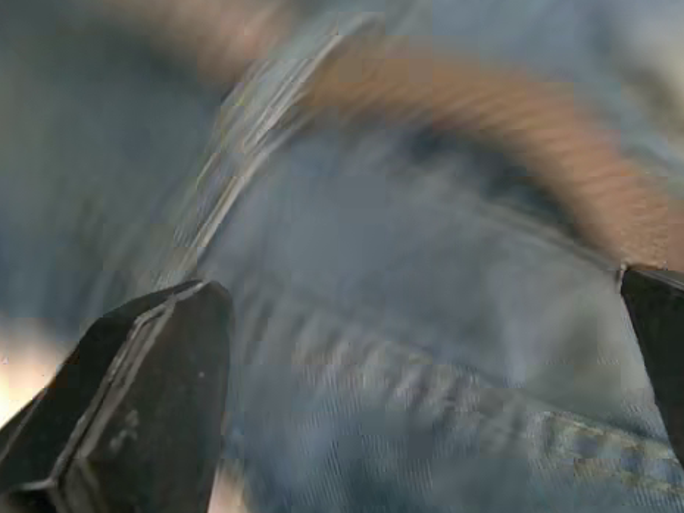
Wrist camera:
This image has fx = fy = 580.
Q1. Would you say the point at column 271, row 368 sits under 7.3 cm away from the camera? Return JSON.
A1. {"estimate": false}

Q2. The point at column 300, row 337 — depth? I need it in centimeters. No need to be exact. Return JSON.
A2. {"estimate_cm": 15}

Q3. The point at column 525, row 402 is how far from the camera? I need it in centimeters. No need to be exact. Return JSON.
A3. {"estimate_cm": 14}

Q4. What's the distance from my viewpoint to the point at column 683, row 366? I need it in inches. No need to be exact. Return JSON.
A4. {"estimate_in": 3}

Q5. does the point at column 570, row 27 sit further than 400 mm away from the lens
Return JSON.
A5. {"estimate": false}

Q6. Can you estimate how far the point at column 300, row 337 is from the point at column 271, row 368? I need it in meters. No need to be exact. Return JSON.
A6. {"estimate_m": 0.01}

